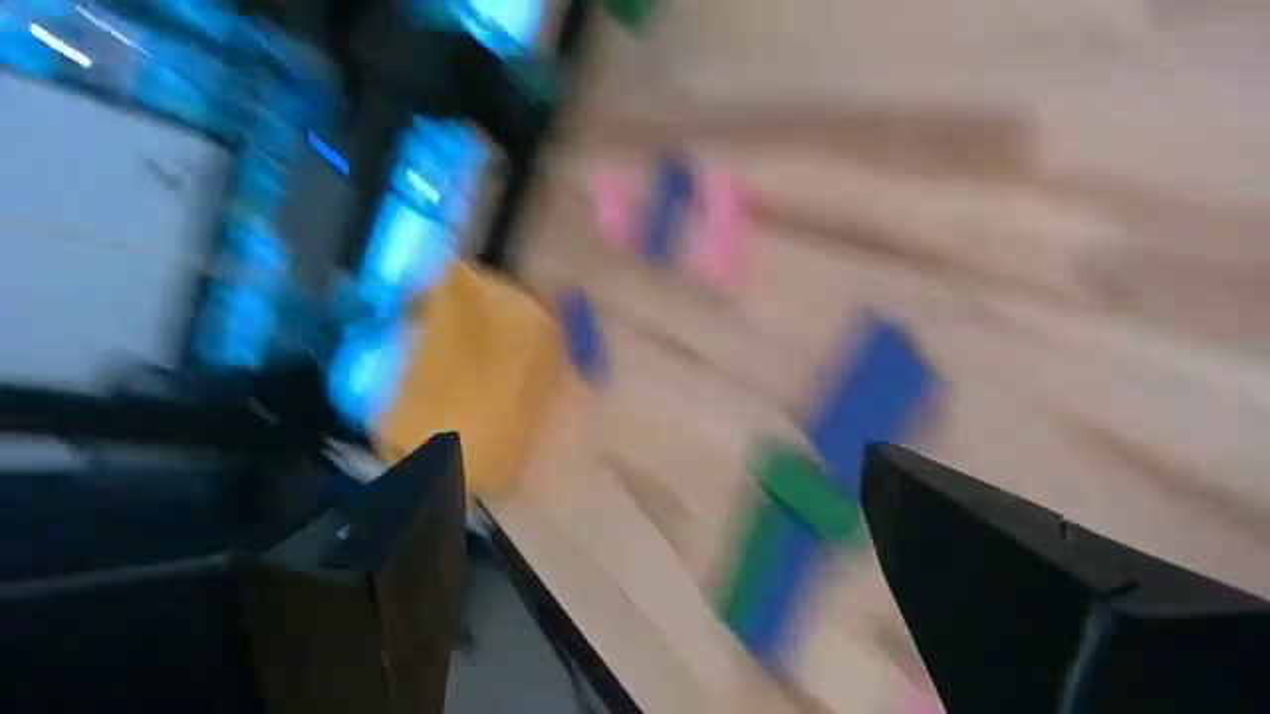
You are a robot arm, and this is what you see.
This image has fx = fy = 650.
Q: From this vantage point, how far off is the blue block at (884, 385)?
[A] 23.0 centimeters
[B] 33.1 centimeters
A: [B] 33.1 centimeters
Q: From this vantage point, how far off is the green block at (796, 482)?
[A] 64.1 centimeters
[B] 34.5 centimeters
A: [B] 34.5 centimeters
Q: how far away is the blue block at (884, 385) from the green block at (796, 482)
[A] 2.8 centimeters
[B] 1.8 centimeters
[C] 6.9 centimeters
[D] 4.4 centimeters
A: [C] 6.9 centimeters
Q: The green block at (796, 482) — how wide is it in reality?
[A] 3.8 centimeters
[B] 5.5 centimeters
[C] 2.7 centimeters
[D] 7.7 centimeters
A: [C] 2.7 centimeters
